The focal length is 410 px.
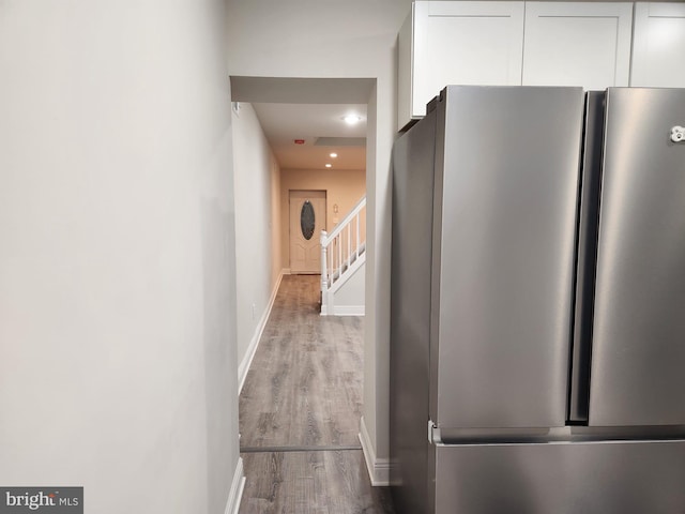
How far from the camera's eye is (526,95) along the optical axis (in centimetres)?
122

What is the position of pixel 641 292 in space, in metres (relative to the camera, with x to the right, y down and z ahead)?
(0.94, 0.11, 1.29)

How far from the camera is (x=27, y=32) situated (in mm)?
539

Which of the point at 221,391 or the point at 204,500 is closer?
the point at 204,500

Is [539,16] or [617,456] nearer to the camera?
[617,456]

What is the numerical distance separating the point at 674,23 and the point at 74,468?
8.03 ft

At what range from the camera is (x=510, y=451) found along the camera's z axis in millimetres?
1321

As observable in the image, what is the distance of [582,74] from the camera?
1713mm

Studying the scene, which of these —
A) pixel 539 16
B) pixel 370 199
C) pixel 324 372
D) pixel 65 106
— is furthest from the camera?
pixel 324 372

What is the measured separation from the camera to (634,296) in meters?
1.29

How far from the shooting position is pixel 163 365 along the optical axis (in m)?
1.02

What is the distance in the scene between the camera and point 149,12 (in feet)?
3.12

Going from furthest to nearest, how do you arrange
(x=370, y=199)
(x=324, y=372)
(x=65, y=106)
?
1. (x=324, y=372)
2. (x=370, y=199)
3. (x=65, y=106)

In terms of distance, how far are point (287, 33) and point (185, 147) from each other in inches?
41.4

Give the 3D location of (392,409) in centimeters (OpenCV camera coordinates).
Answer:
(25, 77, 206)

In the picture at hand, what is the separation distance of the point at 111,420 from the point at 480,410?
1.04 metres

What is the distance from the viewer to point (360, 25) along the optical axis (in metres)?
1.97

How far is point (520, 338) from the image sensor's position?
4.23ft

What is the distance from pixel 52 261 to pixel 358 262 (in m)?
5.15

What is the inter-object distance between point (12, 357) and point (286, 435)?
2398 mm

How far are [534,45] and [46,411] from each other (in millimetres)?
1994

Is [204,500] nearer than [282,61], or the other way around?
[204,500]

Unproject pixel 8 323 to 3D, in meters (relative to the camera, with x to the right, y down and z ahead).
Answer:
(-0.42, 0.08, 0.51)
